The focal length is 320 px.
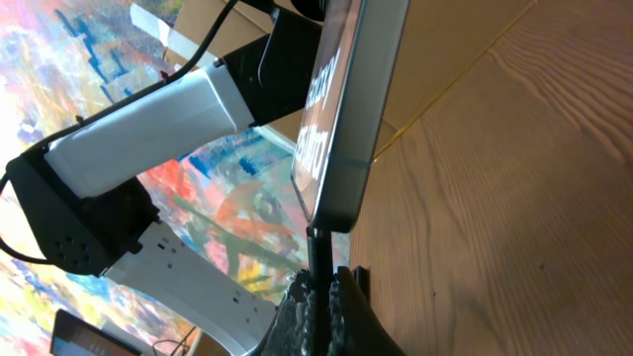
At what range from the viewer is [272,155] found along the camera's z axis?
939mm

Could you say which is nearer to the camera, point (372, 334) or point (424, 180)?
point (372, 334)

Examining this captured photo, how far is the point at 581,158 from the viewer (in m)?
0.35

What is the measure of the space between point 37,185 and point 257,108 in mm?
192

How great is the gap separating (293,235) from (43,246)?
86.2 centimetres

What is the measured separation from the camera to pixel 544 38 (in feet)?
1.74

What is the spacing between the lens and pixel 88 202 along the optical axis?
11.12 inches

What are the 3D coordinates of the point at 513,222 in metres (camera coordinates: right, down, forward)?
(0.242, 0.055, 0.384)

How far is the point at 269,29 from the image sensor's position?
2.288 feet

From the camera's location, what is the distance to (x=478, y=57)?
2.274 ft

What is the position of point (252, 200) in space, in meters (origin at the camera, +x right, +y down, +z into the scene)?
(-0.196, 0.077, 1.039)

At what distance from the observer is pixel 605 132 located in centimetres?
34.6

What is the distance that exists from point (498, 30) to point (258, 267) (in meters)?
1.04

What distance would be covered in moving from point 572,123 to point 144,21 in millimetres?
890

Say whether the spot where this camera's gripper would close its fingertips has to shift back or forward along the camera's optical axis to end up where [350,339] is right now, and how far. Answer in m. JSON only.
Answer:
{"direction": "back", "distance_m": 0.036}

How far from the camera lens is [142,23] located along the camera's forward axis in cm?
78.7

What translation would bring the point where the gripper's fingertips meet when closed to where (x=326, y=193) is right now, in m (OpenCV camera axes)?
(0.003, -0.032, -0.038)

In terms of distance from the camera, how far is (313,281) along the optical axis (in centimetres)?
8.4

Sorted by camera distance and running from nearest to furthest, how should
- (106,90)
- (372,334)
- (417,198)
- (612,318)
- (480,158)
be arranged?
(372,334)
(612,318)
(480,158)
(417,198)
(106,90)

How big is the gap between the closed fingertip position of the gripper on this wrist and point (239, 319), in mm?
305

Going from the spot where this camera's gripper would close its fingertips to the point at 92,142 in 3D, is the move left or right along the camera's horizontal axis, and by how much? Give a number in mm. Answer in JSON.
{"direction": "left", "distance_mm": 177}

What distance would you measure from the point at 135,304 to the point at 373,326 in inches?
70.84

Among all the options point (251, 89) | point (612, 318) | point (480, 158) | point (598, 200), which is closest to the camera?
point (251, 89)

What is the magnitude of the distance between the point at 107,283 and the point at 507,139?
1690mm

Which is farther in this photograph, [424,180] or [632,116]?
[424,180]

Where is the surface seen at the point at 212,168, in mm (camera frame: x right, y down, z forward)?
(-312, -24, 989)

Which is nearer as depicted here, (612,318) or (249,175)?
(612,318)
